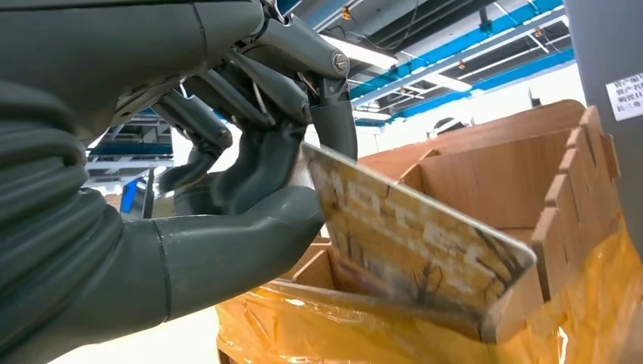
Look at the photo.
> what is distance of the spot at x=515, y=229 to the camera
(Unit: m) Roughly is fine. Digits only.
0.17
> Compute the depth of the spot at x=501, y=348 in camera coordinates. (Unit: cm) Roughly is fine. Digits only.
7
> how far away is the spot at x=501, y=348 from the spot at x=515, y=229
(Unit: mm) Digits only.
119
